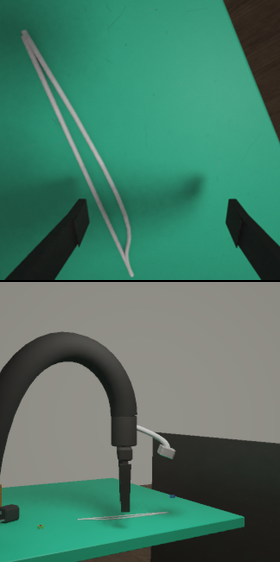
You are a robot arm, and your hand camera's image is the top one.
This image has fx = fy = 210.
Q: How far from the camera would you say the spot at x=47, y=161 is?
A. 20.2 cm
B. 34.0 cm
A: A. 20.2 cm
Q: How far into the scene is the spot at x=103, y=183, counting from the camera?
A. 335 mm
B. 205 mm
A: B. 205 mm
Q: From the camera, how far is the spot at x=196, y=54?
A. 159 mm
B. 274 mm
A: A. 159 mm
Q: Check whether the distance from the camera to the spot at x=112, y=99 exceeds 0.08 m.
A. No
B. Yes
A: B. Yes
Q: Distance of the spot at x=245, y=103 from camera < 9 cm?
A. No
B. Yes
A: A. No
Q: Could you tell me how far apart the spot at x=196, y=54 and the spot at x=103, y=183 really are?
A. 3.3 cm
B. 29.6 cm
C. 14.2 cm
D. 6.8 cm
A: C. 14.2 cm
